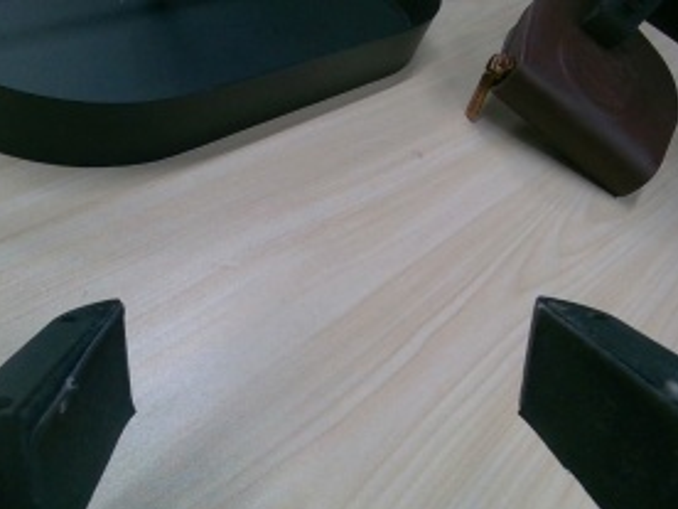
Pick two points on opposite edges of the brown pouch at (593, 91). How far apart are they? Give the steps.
Physical size ≈ 10.8 cm
Opposite edges: (504, 44), (671, 133)
Apparent size = sqrt((671 - 504)^2 + (133 - 44)^2) = 189 px
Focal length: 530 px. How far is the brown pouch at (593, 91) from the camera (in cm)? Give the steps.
Depth = focal length * physical size / apparent size = 530 * 10.8 / 189 = 30.3 cm
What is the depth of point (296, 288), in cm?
19.2
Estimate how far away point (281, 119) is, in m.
0.244
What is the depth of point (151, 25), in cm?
25.2
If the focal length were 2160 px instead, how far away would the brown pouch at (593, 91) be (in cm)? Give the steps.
Depth = focal length * physical size / apparent size = 2160 * 10.8 / 189 = 123.4 cm
